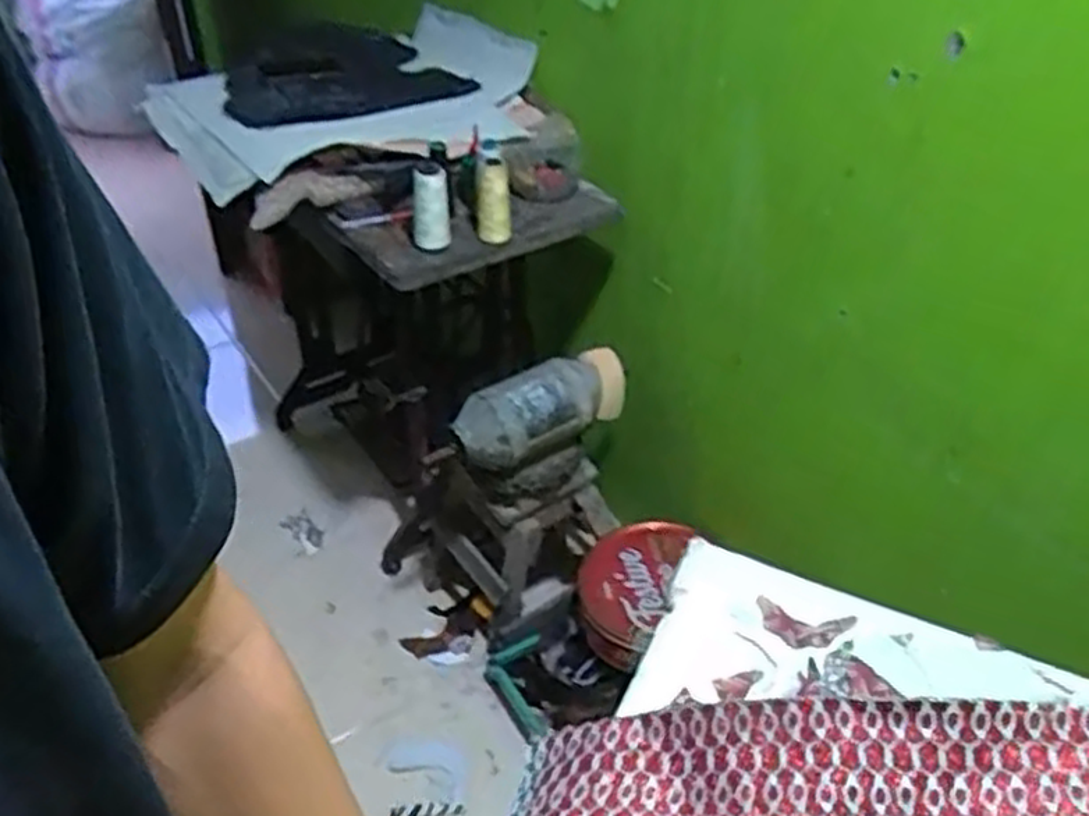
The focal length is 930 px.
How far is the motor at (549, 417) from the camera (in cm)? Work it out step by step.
Opposite edges: (462, 446), (624, 367)
Real size ≈ 27.4 cm
Apparent size = √((624 − 462)² + (446 − 367)²) = 180 px
Distance from the camera = focal length × real size ÷ apparent size = 930 × 27.4 ÷ 180 = 141.6 cm
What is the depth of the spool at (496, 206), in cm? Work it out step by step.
Opposite edges: (492, 157), (495, 245)
Real size ≈ 12.1 cm
Apparent size = √((495 − 492)² + (245 − 157)²) = 88 px
Distance from the camera = focal length × real size ÷ apparent size = 930 × 12.1 ÷ 88 = 127.9 cm
